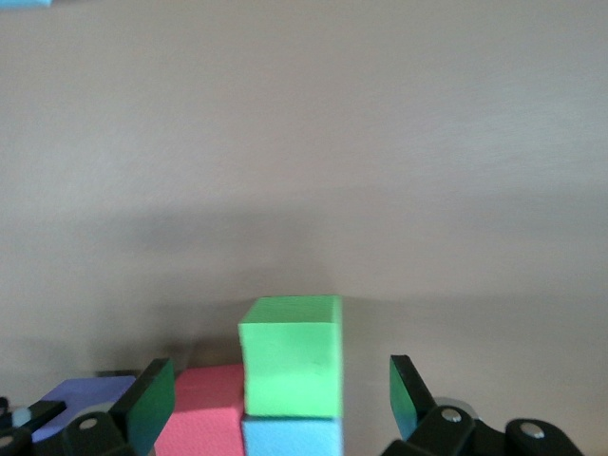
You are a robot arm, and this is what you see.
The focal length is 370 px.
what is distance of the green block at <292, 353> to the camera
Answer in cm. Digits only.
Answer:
22.1
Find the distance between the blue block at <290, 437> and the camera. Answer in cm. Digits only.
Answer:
22.7
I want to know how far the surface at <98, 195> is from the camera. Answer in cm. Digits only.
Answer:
28.5
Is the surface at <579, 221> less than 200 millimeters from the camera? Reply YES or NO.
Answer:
NO
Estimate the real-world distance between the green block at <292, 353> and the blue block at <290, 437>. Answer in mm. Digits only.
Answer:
54
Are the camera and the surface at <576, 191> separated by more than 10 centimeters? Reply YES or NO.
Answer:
YES
